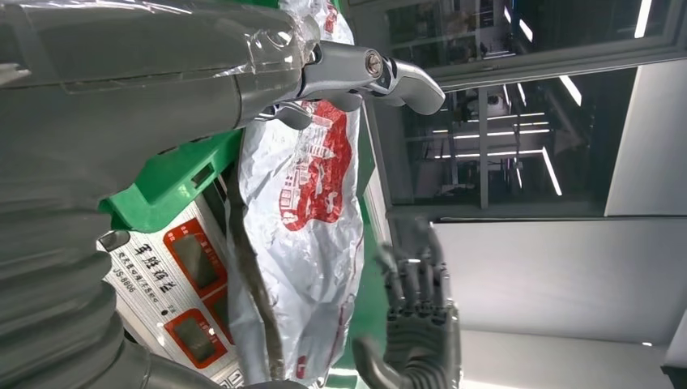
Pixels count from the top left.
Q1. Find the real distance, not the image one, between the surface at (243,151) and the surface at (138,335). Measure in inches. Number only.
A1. 6

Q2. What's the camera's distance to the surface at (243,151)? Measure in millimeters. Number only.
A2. 248

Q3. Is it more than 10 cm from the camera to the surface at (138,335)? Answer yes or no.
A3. yes

